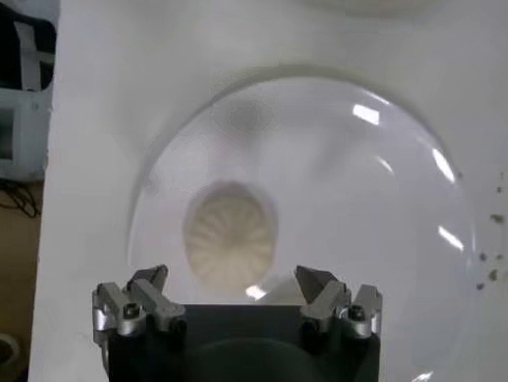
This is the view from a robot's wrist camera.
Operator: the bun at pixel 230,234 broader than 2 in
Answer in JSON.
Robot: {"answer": true}
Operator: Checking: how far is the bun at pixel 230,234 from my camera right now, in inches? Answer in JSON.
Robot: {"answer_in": 10.7}
